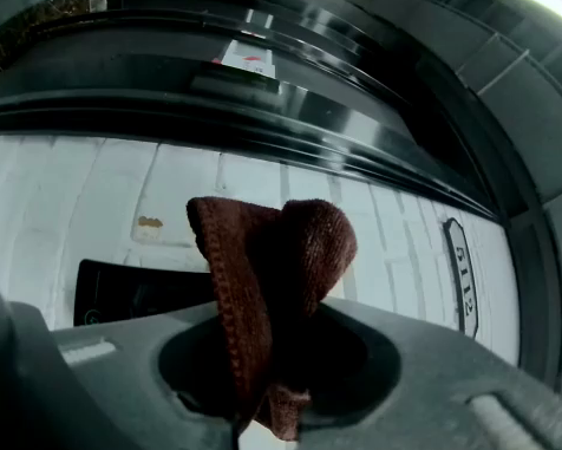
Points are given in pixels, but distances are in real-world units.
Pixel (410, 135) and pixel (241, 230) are 1.306 m apart.
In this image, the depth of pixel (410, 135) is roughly 0.905 m.
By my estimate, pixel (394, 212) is 0.236 m from the camera.
